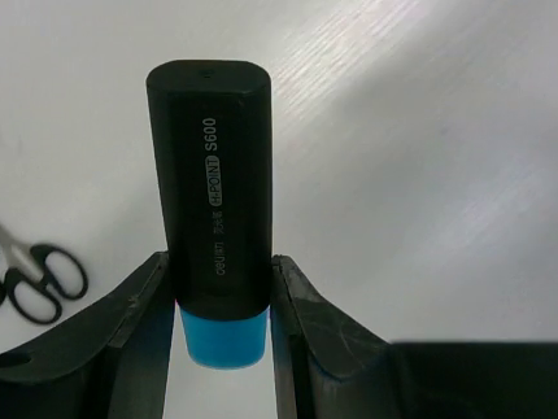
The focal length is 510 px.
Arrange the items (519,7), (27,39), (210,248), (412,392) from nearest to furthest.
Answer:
(412,392), (210,248), (27,39), (519,7)

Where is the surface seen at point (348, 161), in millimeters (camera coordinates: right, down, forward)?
(49, -34, 367)

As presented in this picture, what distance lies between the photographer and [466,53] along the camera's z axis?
1.194 feet

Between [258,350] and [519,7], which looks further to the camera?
[519,7]

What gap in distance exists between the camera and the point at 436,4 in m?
0.358

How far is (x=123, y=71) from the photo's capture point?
1.134ft

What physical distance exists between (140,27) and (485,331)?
335 millimetres

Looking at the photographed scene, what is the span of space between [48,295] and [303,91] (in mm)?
235

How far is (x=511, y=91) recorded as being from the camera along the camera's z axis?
1.214 ft

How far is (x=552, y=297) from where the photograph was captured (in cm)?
39.3

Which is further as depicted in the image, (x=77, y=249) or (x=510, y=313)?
(x=510, y=313)

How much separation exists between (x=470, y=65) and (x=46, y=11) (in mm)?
298

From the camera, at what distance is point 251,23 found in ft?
1.144

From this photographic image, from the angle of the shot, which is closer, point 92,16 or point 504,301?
point 92,16

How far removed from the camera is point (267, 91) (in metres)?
0.099

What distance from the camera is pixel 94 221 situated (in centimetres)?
35.7

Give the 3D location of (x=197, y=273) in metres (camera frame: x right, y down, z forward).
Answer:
(-0.021, 0.016, 0.128)

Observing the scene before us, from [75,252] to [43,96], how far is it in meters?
0.113

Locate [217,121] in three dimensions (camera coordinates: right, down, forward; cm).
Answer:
(-1.2, -1.7, 9.8)

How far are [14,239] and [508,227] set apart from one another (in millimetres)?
360

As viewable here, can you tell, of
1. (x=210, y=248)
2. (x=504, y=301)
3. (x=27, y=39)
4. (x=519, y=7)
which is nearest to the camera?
(x=210, y=248)

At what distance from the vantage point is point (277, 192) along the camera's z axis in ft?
1.199

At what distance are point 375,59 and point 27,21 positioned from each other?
0.796 feet
